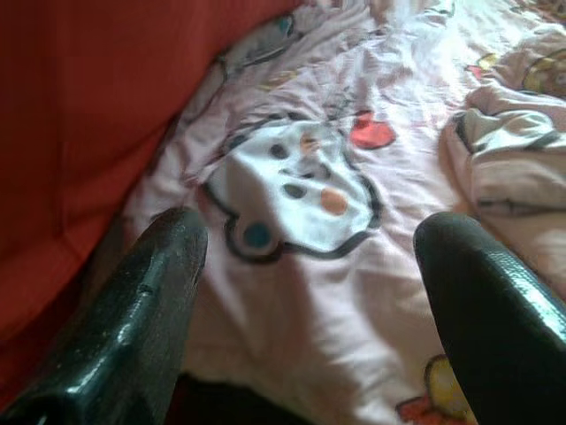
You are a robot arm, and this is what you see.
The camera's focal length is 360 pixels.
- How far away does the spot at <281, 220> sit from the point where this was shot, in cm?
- 31.2 centimeters
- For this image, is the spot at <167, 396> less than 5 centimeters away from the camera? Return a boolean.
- false
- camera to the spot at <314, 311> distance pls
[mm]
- 278 millimeters
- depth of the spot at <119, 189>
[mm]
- 374 millimeters
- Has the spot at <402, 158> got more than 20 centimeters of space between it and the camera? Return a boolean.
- true
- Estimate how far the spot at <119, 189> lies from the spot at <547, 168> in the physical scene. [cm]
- 40.0 centimeters
